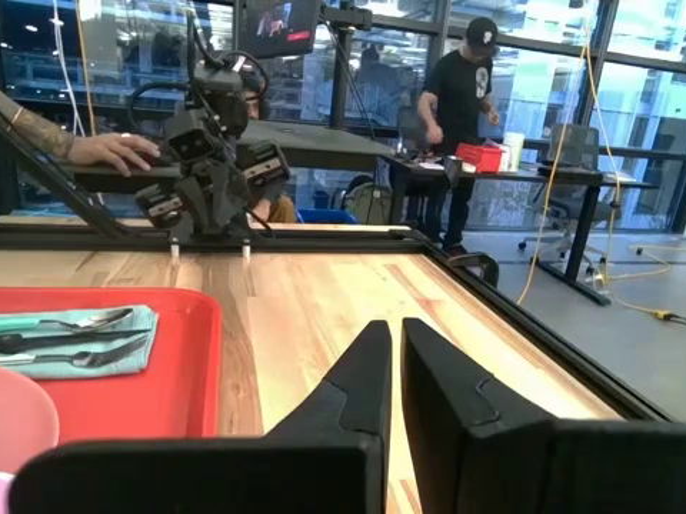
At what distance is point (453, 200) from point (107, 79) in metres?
2.52

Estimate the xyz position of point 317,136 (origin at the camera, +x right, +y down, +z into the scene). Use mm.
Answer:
(-68, -333, 1289)

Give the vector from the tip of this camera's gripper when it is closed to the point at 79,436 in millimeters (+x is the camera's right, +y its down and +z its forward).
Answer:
(-198, 108, 219)

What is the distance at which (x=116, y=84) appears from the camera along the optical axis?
324.7 centimetres

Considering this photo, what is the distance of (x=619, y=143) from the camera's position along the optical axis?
4.21m

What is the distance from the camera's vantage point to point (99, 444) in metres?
0.04

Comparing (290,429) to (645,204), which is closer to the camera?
(290,429)

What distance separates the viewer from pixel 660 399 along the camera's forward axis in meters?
2.02

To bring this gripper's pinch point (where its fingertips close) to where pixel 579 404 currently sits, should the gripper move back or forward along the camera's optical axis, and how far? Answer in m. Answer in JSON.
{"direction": "forward", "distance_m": 0.317}

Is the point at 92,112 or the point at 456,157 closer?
the point at 456,157

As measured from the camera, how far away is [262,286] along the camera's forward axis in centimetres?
62.5

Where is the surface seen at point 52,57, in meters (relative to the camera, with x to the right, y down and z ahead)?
(-1.980, -1.358, 3.169)

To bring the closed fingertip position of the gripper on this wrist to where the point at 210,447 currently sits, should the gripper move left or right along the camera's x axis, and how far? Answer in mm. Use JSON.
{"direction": "left", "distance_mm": 22}

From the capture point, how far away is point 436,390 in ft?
0.23

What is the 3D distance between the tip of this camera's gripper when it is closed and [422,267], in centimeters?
66.0

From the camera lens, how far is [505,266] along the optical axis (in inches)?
140.42

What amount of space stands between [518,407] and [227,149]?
0.56 metres

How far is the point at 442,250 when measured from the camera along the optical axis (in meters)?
0.80

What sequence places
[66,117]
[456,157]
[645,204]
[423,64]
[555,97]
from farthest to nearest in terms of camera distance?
[645,204] > [555,97] > [423,64] > [66,117] > [456,157]

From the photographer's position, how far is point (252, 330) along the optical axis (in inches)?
19.91

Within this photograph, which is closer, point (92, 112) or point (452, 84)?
point (452, 84)

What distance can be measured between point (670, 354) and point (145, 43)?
3.76 meters

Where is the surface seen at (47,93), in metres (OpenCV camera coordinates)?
(-2.042, -1.133, 3.221)

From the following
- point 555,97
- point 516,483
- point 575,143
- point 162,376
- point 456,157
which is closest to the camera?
point 516,483

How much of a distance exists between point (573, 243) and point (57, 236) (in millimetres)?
3220

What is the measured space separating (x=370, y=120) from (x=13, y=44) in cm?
251.0

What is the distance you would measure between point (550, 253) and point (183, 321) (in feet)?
12.25
